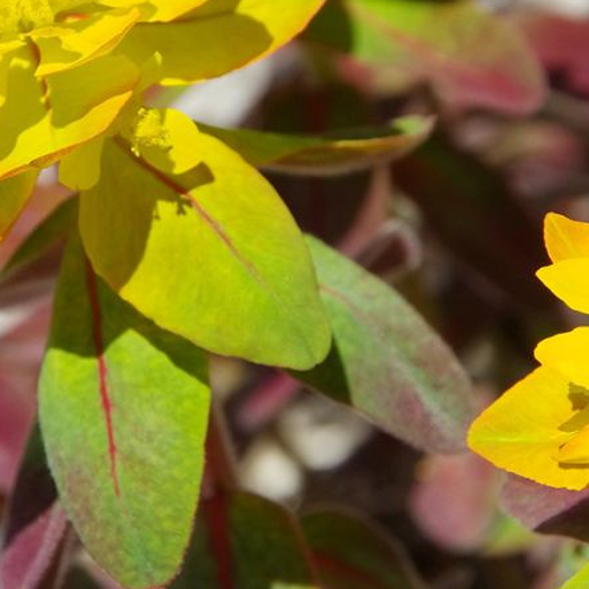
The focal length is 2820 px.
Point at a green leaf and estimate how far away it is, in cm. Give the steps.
Pixel: (122, 426)
Endpoints: (77, 241), (153, 587)
Span in pixels = √((153 - 77)² + (587 - 241)²) = 354 px
Physical span ≈ 3.4 cm
Distance from the camera = focal length × physical span / span in pixels = 2820 × 3.4 / 354 = 27.1 cm
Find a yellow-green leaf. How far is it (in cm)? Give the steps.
Pixel: (206, 255)
Endpoints: (103, 173), (329, 345)
Span in pixels = √((329 - 103)² + (345 - 173)²) = 284 px
Physical span ≈ 2.7 cm
Distance from the camera = focal length × physical span / span in pixels = 2820 × 2.7 / 284 = 26.8 cm
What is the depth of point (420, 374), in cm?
28.1
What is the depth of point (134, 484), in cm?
26.5
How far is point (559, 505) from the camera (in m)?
0.273
